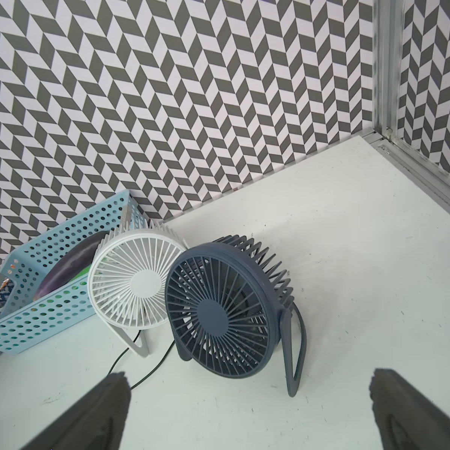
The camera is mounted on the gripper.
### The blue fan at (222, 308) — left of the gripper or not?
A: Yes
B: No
A

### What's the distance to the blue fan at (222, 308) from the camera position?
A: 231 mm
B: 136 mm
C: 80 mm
A

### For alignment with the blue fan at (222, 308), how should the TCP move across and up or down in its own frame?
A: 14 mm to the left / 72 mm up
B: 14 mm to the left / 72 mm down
B

